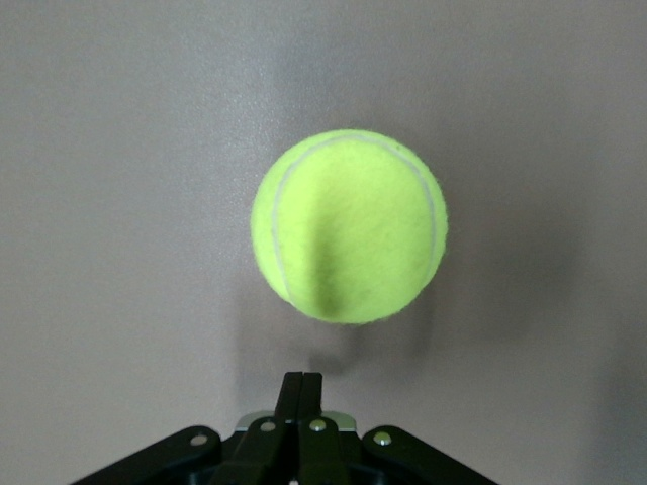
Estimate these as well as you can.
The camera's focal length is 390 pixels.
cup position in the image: not found
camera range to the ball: 4 inches
